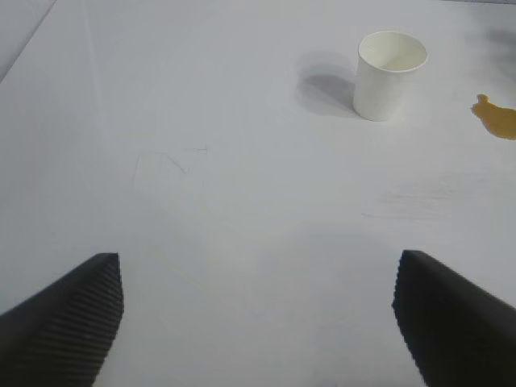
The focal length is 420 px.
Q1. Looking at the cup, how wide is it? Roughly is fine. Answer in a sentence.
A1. To grasp the cup, the gripper must open about 6 cm.

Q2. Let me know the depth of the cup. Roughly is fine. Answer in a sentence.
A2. The cup lies at roughly 50 cm from the camera.

